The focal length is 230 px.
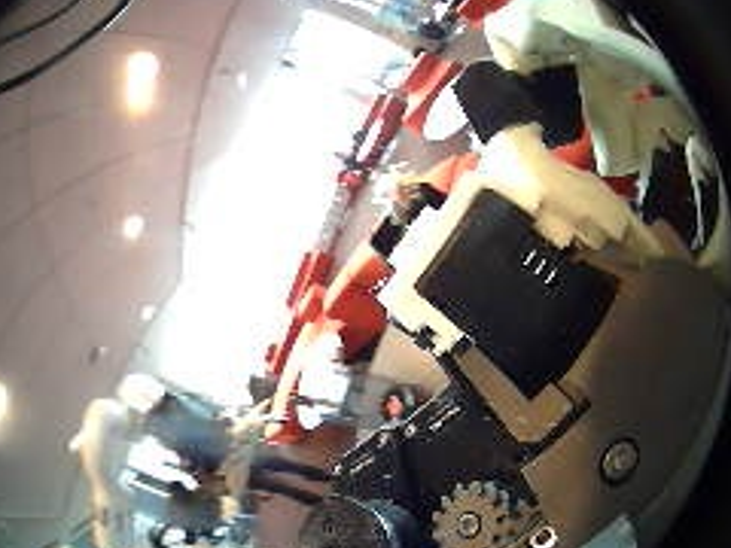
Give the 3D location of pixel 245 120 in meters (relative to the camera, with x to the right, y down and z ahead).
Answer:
(-2.356, -3.355, 3.914)

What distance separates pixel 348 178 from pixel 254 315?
3976mm

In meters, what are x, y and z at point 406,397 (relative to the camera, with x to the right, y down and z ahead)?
(0.096, 0.258, 0.454)

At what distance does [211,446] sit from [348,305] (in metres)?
1.711

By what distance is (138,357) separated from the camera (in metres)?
2.843

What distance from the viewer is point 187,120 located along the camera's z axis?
7.138 feet

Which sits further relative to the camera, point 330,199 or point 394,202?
point 330,199

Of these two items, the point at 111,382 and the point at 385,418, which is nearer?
the point at 385,418

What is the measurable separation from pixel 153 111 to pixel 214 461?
10.431 feet

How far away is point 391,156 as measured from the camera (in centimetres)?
465.2

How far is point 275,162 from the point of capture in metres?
4.673

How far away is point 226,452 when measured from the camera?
216mm

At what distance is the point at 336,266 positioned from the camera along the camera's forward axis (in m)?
4.807

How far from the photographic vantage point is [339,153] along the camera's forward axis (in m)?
5.353

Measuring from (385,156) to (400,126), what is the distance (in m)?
0.887

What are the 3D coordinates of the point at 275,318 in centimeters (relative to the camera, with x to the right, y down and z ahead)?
(-207.5, 102.9, 500.7)

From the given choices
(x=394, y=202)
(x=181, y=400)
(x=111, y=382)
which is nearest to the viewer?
(x=181, y=400)

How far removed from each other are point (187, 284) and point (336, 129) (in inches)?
201.17

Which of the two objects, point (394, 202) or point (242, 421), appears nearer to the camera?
point (242, 421)

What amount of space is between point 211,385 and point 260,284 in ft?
8.745

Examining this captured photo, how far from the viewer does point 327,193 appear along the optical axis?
17.811ft

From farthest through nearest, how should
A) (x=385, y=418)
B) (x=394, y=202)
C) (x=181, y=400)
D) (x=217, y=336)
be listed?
(x=217, y=336), (x=394, y=202), (x=385, y=418), (x=181, y=400)

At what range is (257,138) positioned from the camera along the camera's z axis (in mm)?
4343
